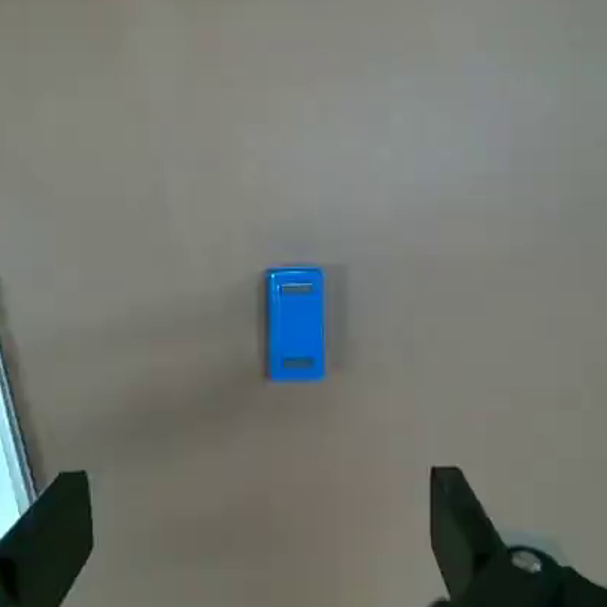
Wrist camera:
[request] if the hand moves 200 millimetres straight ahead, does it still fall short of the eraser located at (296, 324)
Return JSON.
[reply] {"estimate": true}
